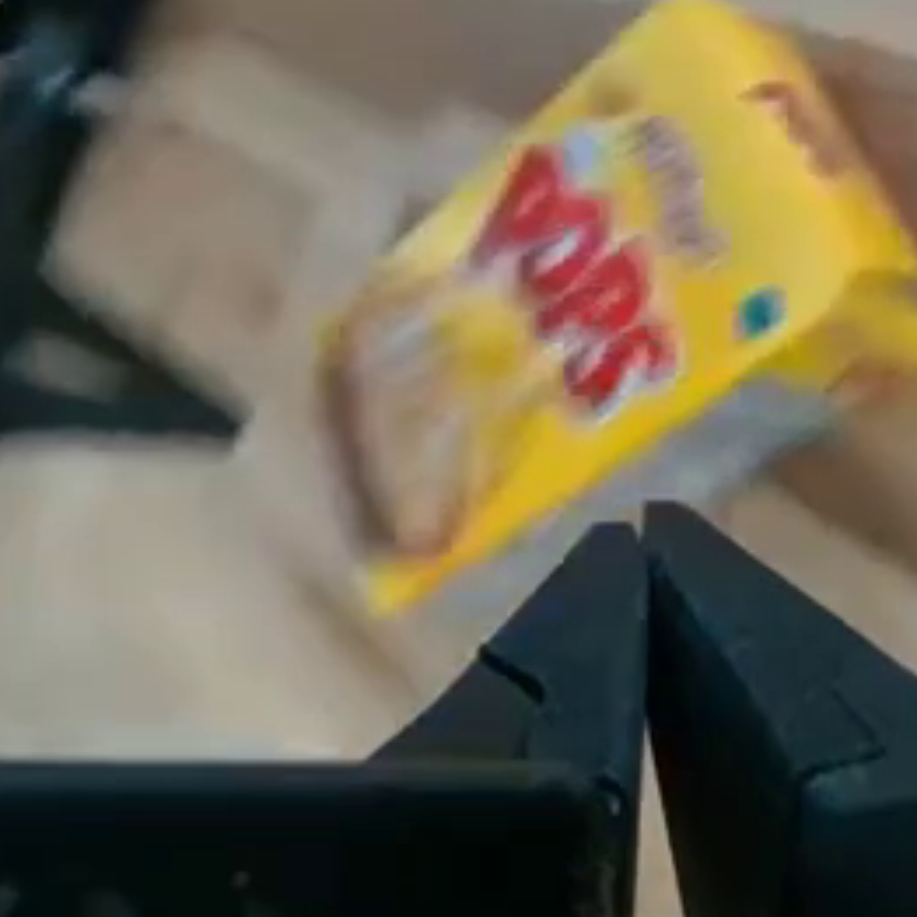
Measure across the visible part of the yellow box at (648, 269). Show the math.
Real size ≈ 12.0 cm
Opposite edges: (340, 455), (853, 147)
Size in the image = √((853 − 340)² + (455 − 147)²) = 598 px
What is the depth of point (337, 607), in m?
0.317
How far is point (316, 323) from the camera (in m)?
0.347
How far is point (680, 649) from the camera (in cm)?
8.3
